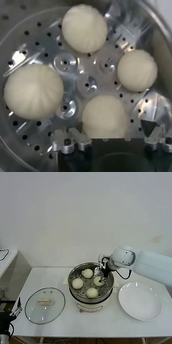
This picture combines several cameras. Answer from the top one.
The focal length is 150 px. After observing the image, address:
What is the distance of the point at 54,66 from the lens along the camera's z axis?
253mm

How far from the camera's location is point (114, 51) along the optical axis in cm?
28.5

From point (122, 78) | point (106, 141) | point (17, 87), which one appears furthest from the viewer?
point (122, 78)

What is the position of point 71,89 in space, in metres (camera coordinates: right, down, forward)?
(-0.023, 0.006, 0.251)

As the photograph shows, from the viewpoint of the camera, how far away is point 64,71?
0.837ft

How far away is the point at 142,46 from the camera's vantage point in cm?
28.6

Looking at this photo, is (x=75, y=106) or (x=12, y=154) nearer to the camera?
(x=12, y=154)

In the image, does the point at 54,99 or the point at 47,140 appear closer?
the point at 54,99

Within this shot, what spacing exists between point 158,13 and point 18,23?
22.2cm

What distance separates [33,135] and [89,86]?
0.110 metres

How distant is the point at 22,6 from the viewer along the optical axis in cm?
24.2

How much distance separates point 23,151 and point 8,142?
0.074 ft

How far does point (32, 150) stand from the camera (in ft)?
0.722

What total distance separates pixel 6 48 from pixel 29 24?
0.054m

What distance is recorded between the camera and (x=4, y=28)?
0.764 ft

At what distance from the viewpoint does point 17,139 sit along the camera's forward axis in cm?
21.8

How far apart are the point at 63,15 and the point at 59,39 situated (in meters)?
0.047

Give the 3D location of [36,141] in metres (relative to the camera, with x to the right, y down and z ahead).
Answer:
(-0.068, 0.078, 0.225)

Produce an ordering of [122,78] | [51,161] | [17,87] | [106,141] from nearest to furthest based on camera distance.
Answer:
[106,141] → [17,87] → [51,161] → [122,78]

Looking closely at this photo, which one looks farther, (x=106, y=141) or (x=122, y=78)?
(x=122, y=78)

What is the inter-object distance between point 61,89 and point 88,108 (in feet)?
0.185

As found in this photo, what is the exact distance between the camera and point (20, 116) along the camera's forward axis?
0.678 ft

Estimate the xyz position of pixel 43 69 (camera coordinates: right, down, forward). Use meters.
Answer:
(-0.054, -0.021, 0.208)
